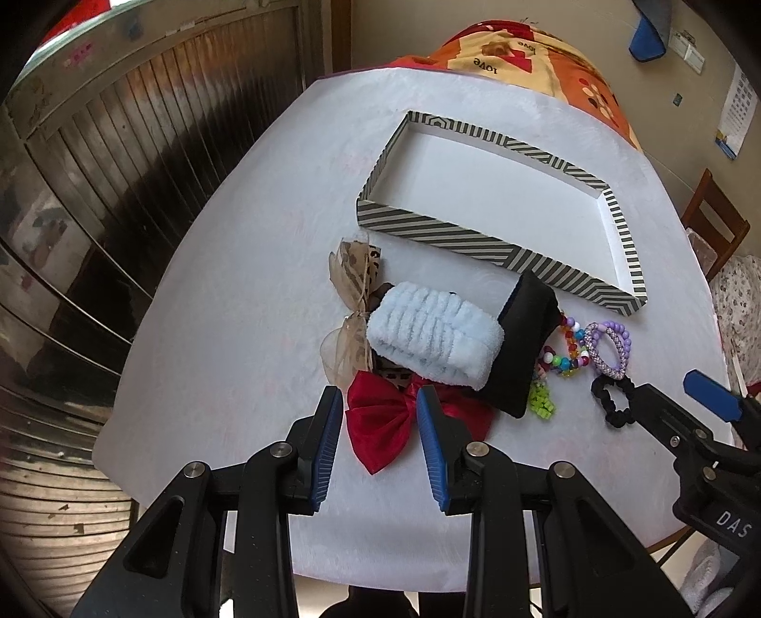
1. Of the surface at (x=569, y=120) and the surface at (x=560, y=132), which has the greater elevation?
It's the surface at (x=569, y=120).
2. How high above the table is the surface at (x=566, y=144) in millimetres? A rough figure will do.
Its height is 22 millimetres.
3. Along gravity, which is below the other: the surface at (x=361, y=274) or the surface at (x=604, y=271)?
It's the surface at (x=604, y=271).
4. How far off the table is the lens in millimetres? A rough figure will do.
It's 214 millimetres up.
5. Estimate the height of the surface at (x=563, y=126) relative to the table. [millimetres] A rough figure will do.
It's 42 millimetres up.
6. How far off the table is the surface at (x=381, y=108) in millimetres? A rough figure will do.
It's 0 millimetres up.
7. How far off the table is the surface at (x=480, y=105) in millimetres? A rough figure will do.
It's 29 millimetres up.
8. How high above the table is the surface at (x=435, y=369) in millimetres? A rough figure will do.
It's 40 millimetres up.
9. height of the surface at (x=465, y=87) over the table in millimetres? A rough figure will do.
It's 44 millimetres up.
